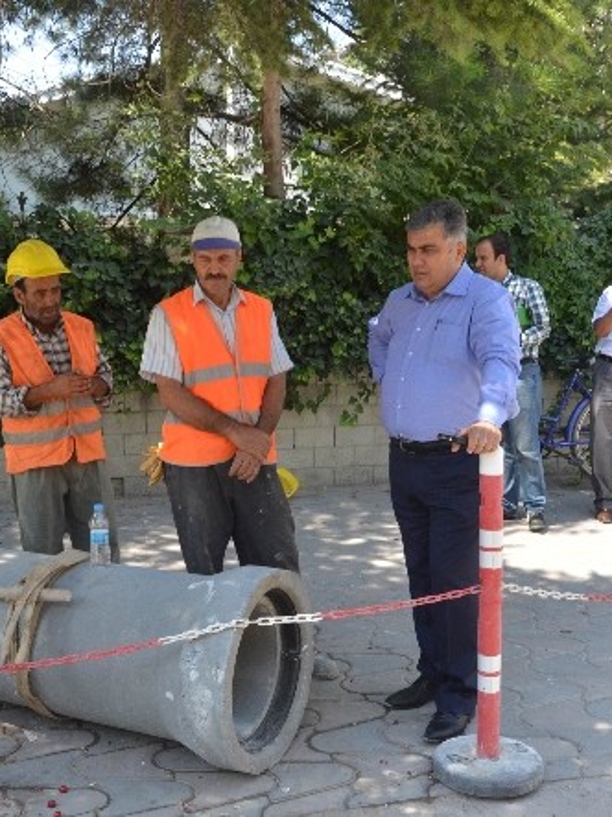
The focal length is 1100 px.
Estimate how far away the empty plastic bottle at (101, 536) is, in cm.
503.5
